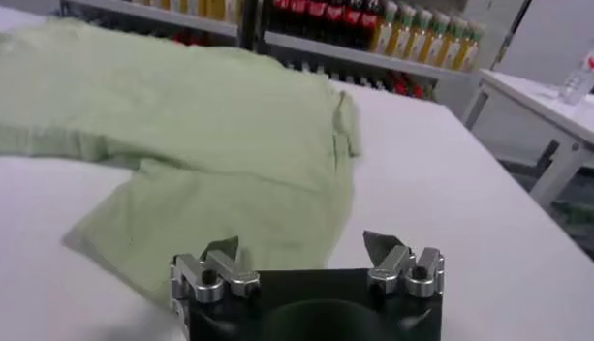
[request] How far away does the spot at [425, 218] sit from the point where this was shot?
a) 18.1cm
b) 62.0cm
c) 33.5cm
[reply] c
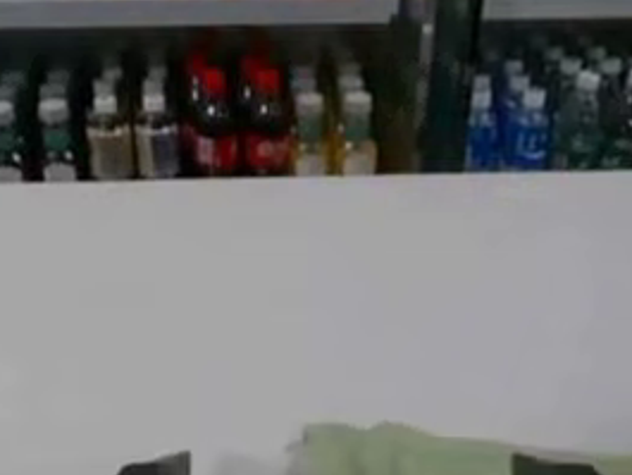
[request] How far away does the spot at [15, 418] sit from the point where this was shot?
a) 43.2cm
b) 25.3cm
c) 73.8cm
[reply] b
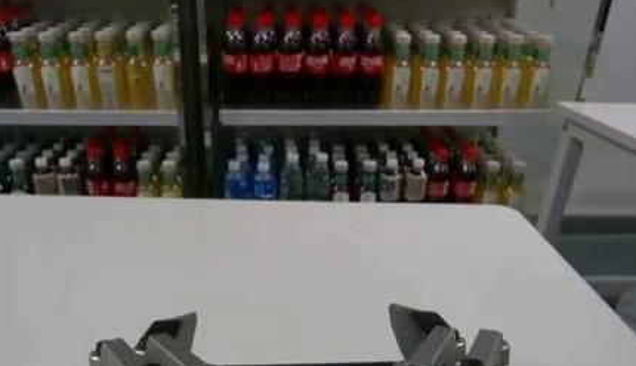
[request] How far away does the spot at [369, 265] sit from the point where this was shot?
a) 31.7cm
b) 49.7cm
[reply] b
